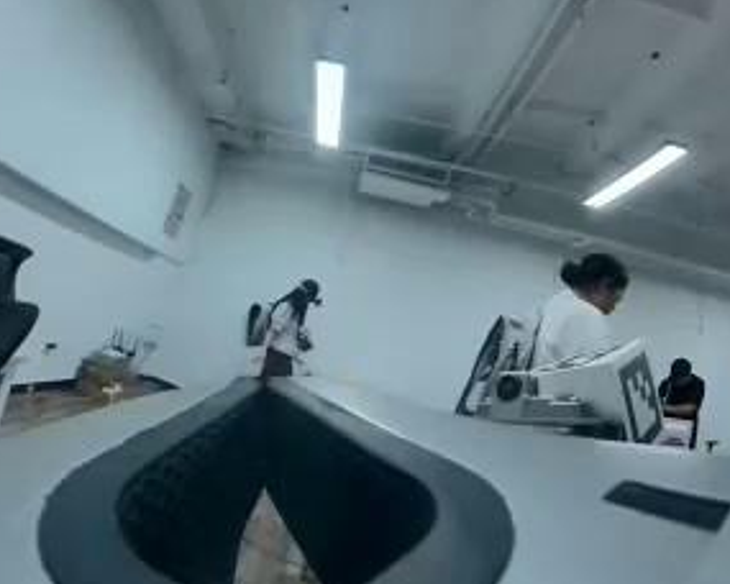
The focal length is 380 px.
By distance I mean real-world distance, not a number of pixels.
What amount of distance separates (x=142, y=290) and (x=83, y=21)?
2.620 meters

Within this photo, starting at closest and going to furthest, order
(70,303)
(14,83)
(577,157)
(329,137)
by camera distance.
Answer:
(14,83)
(70,303)
(329,137)
(577,157)

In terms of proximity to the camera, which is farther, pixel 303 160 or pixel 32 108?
pixel 303 160

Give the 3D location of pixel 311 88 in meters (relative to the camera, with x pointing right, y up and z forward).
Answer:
(-0.424, 1.840, 3.184)

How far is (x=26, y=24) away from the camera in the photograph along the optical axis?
1095 millimetres

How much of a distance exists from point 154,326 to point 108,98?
103.60 inches

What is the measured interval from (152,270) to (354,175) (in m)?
2.527

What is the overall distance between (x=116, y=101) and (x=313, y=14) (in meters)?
1.570

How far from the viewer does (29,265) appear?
1.837 meters

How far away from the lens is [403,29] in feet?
8.039

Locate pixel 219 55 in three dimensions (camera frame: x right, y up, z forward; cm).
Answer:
(-107.2, 183.0, 246.7)

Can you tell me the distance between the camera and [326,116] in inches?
109.50

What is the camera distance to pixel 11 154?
1.355m

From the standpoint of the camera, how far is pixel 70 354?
2.586 metres

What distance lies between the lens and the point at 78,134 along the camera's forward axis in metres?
1.793

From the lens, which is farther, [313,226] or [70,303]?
[313,226]

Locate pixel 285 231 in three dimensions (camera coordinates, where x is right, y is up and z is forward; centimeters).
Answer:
(-87.7, 66.3, 427.7)

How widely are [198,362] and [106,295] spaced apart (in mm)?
1406

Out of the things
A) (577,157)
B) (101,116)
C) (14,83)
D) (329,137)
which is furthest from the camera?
(577,157)

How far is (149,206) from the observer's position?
298.4 centimetres

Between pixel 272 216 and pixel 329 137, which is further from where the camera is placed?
pixel 272 216

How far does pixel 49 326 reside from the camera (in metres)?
2.224

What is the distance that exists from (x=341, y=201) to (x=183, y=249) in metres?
1.898
